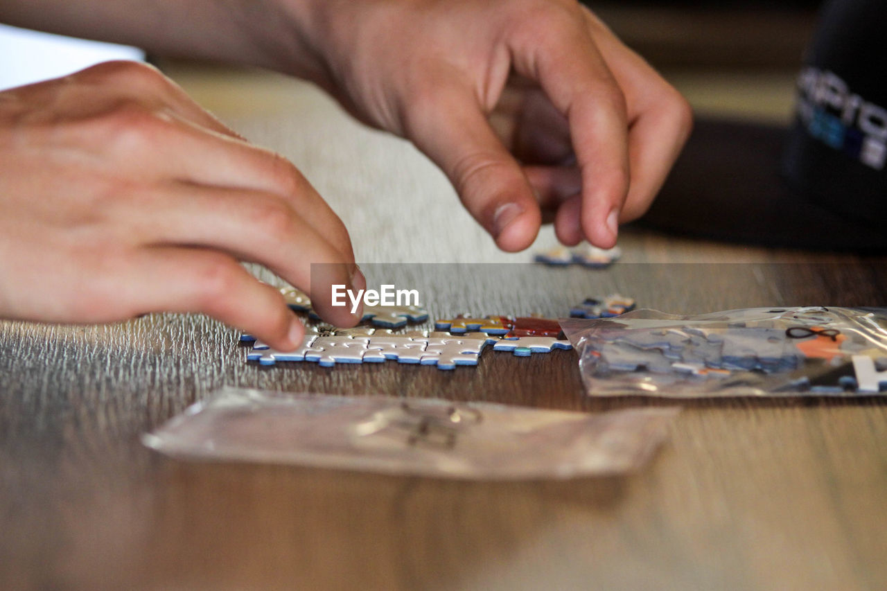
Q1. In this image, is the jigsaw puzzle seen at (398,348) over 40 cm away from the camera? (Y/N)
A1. N

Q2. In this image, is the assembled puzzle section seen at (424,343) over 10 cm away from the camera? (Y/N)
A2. Y

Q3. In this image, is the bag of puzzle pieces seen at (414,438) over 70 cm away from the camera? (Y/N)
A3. N

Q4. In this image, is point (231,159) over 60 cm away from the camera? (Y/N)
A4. N

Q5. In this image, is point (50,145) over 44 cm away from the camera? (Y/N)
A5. N

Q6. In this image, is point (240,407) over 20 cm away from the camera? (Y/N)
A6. Y

